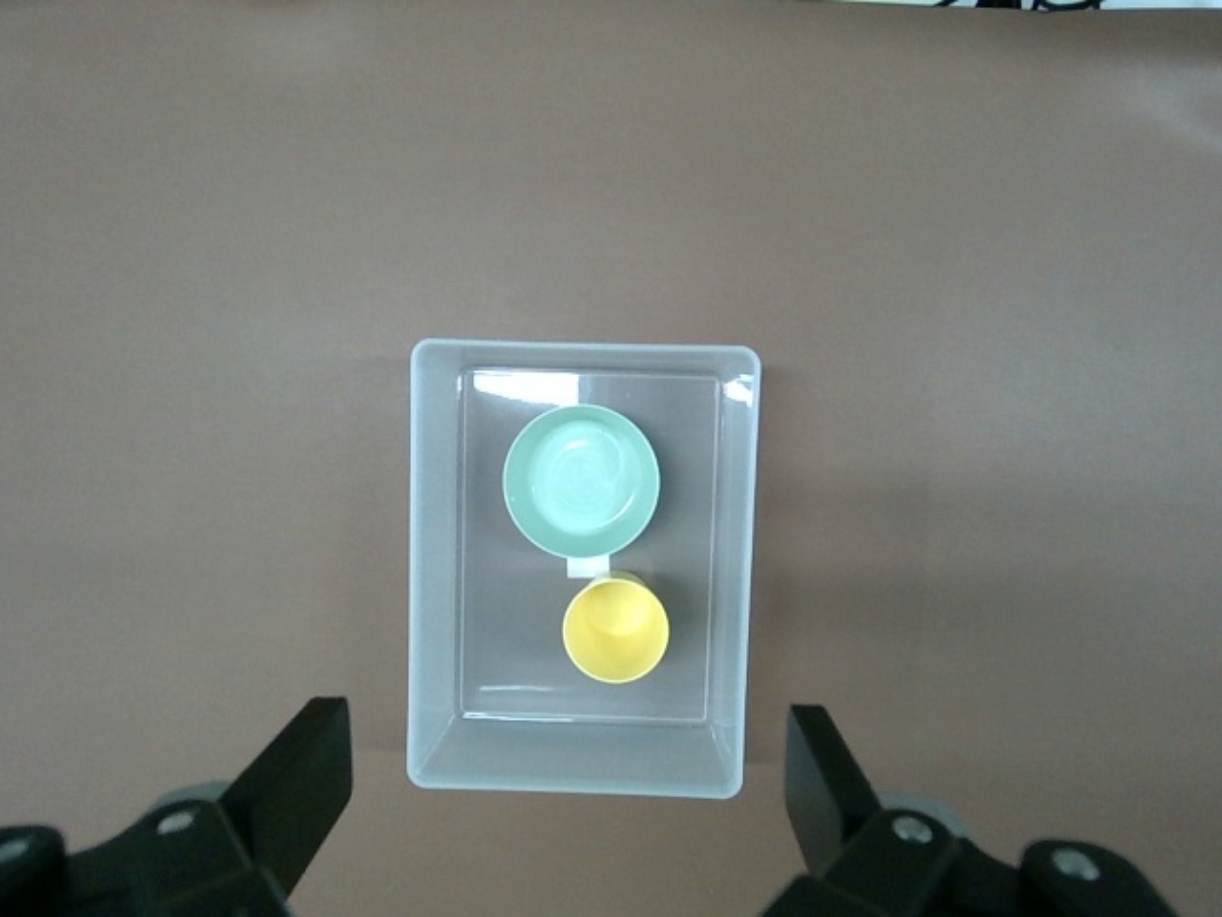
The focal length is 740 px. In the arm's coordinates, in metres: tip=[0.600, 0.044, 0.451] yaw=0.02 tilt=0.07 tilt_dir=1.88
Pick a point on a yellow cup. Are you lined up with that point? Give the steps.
Yellow cup: pixel (617, 629)
Going straight down, the gripper lands at: (616, 534)
Offset right in the picture ≈ 0.000 m
Offset up in the picture ≈ -0.074 m
Picture right, in the arm's axes = (cos(yaw), sin(yaw)) = (cos(0.02), sin(0.02)) = (1.000, 0.020)
Picture up, in the arm's axes = (-sin(yaw), cos(yaw)) = (-0.020, 1.000)
Move = offset right · picture right + offset up · picture up = 0.000 · (1.000, 0.020) + (-0.074) · (-0.020, 1.000) = (0.001, -0.074) m
New position = tip + move = (0.600, 0.044) + (0.001, -0.074) = (0.601, -0.030) m
Length of the move = √(0.001² + (-0.074)²) = 0.074 m
Lined up (within 0.02 m)? 0.074 ≥ 0.02, so no
